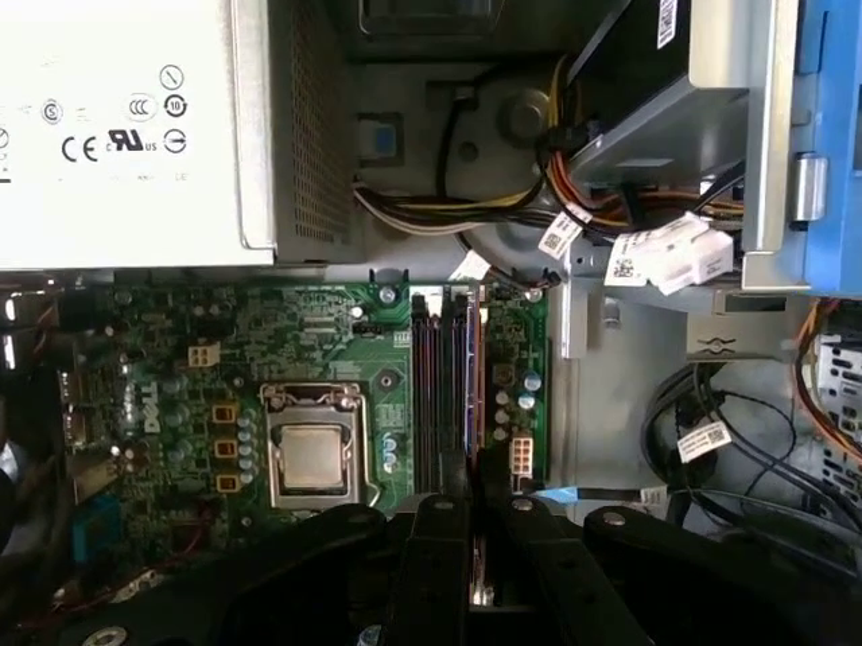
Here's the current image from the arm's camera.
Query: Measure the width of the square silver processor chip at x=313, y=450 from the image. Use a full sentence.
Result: Width-wise, the square silver processor chip at x=313, y=450 comes in at 3.1 centimeters.
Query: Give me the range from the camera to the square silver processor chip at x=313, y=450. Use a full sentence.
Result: The square silver processor chip at x=313, y=450 appears at a camera distance of 26.9 centimeters.
